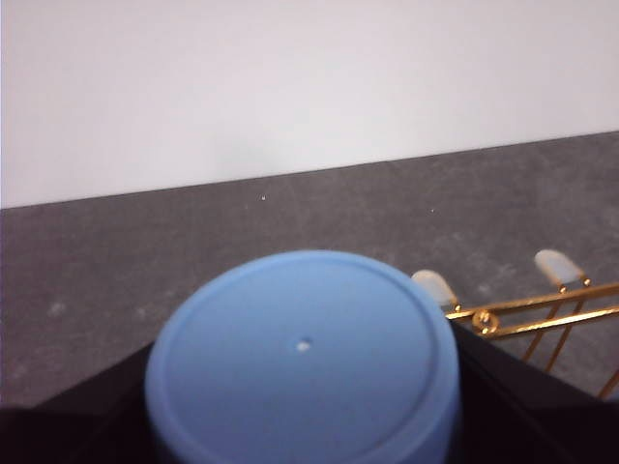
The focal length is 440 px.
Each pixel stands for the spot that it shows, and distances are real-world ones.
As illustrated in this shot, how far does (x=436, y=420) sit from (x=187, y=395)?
0.04m

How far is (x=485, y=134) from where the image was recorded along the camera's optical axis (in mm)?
672

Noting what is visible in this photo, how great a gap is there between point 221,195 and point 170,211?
0.223 ft

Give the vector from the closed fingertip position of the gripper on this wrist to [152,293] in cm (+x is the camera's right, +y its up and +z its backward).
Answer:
(-16.6, -3.4, -31.1)

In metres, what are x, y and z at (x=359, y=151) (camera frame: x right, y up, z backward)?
(0.061, 0.117, -0.632)

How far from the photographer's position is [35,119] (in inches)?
19.54

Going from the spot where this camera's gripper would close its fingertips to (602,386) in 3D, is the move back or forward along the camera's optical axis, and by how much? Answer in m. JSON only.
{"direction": "forward", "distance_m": 0.226}

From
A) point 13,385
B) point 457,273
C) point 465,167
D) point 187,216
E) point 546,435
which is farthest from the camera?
point 465,167

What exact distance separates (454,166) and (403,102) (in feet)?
0.40

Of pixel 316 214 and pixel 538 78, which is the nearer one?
pixel 316 214

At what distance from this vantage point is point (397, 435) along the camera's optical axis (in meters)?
0.07

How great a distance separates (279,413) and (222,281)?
34 millimetres

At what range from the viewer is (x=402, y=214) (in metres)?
0.55

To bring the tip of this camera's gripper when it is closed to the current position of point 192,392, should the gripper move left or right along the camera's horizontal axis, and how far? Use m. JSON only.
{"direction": "left", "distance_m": 0.022}

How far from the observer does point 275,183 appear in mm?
607

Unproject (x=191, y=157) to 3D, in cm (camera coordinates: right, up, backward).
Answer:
(-16.2, 9.9, -57.3)

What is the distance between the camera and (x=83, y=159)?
1.763 feet

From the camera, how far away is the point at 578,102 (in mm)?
683

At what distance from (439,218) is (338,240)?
133 millimetres

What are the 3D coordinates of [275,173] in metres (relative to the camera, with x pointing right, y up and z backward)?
(-0.059, 0.084, -0.619)

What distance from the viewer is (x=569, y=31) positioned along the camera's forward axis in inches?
23.94

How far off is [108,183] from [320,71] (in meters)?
0.30

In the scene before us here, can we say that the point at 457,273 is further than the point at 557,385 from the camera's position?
Yes

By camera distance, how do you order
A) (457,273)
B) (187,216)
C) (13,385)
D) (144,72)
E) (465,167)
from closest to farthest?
(13,385)
(457,273)
(144,72)
(187,216)
(465,167)

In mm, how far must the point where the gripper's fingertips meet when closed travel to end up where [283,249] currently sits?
364

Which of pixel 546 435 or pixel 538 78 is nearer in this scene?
pixel 546 435

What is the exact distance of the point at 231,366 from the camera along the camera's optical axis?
0.08 m
